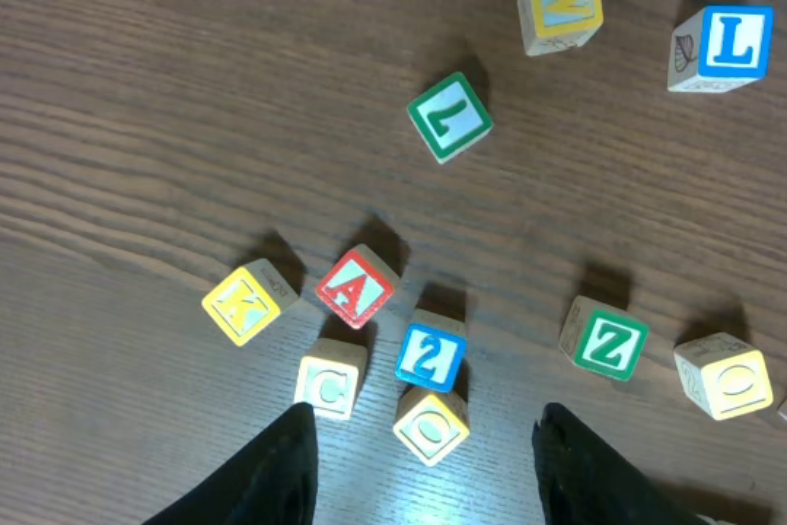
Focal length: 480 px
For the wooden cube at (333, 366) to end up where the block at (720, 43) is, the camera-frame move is 17.6 cm right, 14.9 cm up and 2.9 cm back.
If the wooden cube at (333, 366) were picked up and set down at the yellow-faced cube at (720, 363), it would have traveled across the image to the right.
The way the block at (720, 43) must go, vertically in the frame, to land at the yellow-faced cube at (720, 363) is down.
